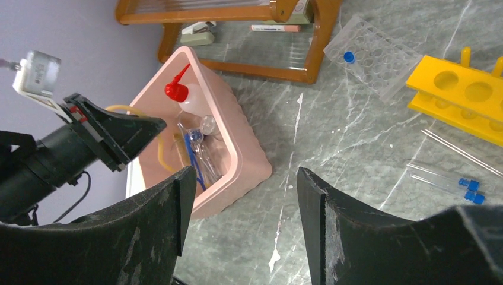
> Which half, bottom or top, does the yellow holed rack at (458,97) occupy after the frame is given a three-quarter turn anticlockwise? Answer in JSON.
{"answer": "bottom"}
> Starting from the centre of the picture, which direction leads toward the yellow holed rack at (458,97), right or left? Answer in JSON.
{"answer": "right"}
